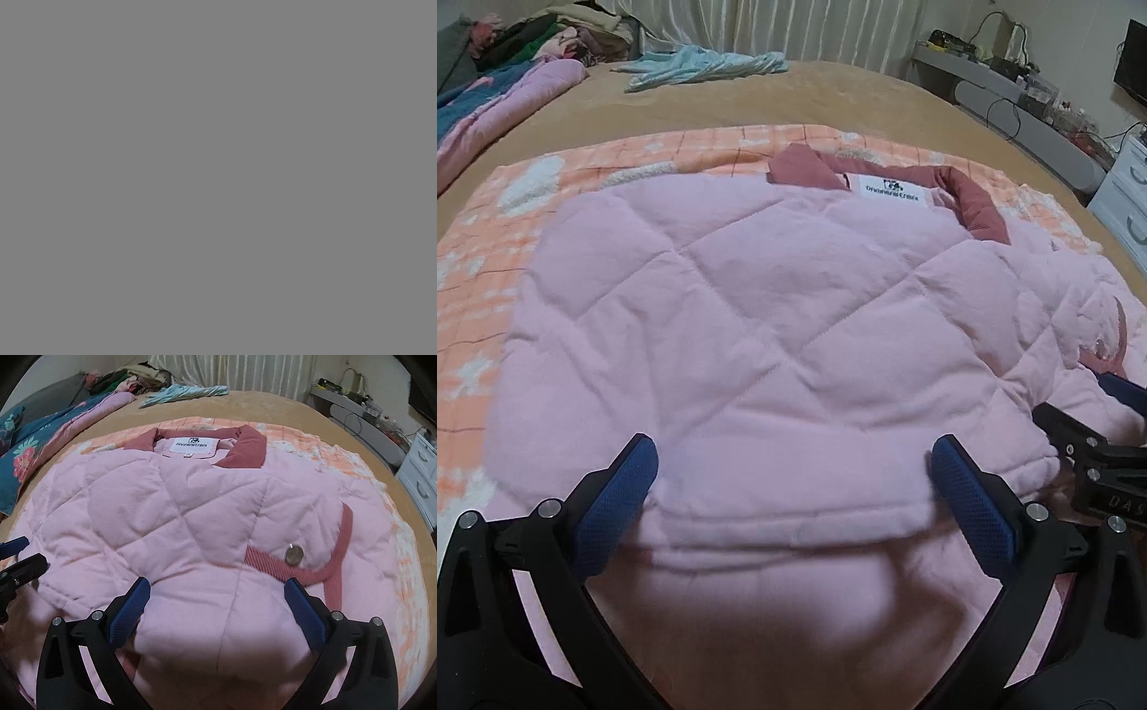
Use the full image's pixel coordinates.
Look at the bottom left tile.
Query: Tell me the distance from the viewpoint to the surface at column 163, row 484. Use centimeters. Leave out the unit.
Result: 10.8
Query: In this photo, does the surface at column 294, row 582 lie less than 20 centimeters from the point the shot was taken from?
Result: yes
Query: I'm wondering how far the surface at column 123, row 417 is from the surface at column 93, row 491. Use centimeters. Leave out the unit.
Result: 71.2
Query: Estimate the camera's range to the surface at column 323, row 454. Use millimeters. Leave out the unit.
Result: 278
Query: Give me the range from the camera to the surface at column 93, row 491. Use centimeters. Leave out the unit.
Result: 10.8
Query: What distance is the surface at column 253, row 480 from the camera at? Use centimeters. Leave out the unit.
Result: 11.1
